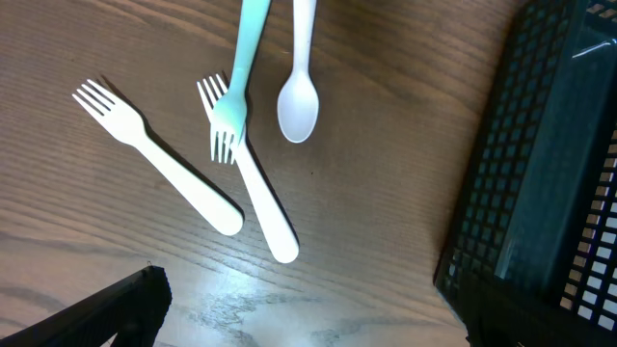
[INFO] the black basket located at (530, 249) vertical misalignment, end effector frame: 0.109 m down
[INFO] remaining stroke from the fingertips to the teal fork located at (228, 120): 0.163 m
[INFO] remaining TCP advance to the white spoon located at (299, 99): 0.181 m
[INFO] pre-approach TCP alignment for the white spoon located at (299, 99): 0.009 m left / 0.015 m up
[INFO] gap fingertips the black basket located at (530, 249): 0.269 m
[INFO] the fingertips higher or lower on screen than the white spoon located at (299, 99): lower
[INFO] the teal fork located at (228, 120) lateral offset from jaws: 0.063 m left
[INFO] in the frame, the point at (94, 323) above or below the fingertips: below
